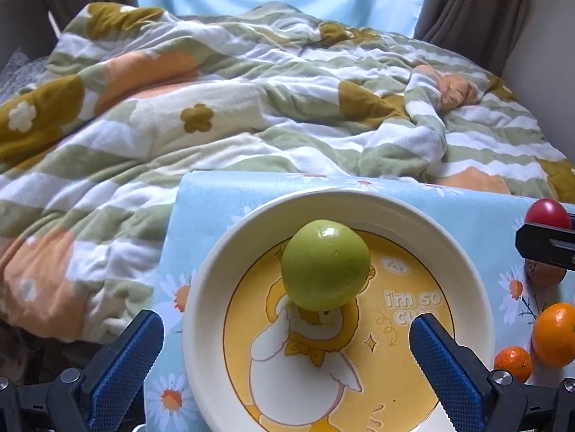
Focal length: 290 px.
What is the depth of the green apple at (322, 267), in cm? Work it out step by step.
Real size ≈ 5.4 cm
Edges: (298, 305), (349, 228)
Size in the image = sqrt((349 - 298)^2 + (305 - 228)^2) = 92 px
Distance from the camera = focal length * real size / size in the image = 290 * 5.4 / 92 = 17.0 cm
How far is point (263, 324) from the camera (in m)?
0.183
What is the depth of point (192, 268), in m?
0.208
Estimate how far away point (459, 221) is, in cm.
24.7
